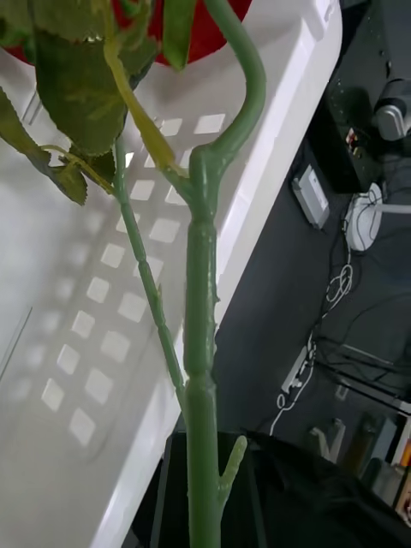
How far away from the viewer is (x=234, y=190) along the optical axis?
0.184m

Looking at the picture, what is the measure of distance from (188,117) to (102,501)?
238mm

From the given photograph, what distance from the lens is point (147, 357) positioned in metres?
0.186

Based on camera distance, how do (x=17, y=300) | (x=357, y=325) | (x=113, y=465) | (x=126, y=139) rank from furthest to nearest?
1. (x=357, y=325)
2. (x=126, y=139)
3. (x=17, y=300)
4. (x=113, y=465)

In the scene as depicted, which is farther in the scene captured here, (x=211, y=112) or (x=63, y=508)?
(x=211, y=112)

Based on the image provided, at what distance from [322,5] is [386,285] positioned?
295.0 cm

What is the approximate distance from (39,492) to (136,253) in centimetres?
15.3

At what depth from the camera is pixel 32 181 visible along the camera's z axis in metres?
0.209

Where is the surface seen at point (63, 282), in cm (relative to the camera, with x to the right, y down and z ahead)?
(-9.4, 0.5, 23.1)

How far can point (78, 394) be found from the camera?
209 mm

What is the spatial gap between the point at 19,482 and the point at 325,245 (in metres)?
2.016

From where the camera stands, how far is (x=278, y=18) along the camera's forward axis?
19.0 centimetres

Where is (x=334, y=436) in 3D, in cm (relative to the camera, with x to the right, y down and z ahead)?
(105.6, 127.9, 264.9)

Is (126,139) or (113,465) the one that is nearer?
(113,465)

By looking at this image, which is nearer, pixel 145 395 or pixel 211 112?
pixel 145 395

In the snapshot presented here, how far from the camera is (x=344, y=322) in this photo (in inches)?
92.98

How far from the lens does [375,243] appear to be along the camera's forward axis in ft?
7.991

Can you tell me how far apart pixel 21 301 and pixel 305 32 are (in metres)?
0.236

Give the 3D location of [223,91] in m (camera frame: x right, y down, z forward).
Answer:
(0.014, -0.120, 0.218)

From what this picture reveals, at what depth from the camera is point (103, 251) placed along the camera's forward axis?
0.238 meters

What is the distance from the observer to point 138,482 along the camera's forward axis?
181 millimetres

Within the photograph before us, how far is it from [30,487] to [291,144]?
0.267 metres

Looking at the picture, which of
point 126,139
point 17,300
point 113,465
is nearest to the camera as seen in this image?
point 113,465
